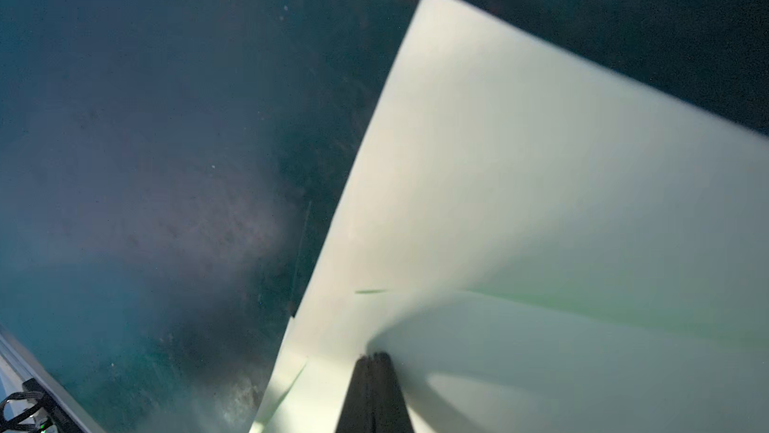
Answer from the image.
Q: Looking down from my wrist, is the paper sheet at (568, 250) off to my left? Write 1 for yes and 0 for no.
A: 0
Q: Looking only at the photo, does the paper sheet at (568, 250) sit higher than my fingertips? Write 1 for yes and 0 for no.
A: 1
